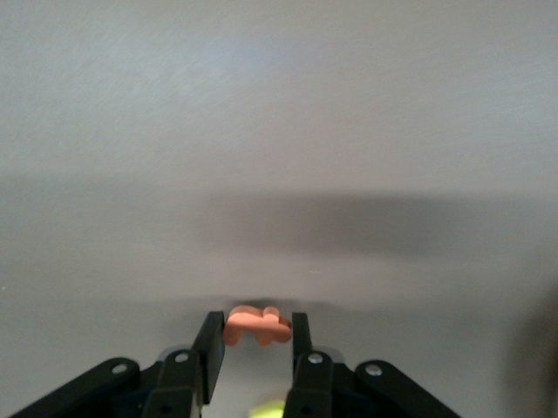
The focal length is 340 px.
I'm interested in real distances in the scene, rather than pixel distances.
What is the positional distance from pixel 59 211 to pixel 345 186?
0.146 m

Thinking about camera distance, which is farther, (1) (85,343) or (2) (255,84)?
(1) (85,343)

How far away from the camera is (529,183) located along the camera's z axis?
166 millimetres

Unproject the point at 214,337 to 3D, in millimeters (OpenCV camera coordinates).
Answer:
(-28, 52, 138)

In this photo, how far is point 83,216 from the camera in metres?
0.172

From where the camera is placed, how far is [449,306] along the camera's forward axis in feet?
0.584

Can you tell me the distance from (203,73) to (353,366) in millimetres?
171

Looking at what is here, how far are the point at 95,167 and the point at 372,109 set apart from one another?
139mm

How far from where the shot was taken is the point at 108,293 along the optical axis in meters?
0.179

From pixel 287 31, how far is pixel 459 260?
14.2 cm

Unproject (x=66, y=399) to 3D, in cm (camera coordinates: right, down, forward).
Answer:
(-6.2, 5.4, 9.6)

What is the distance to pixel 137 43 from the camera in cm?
15.7

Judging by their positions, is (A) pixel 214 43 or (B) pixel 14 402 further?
(B) pixel 14 402

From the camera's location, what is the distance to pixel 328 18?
0.505ft

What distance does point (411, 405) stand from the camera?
0.093 meters

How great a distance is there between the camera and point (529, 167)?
165mm
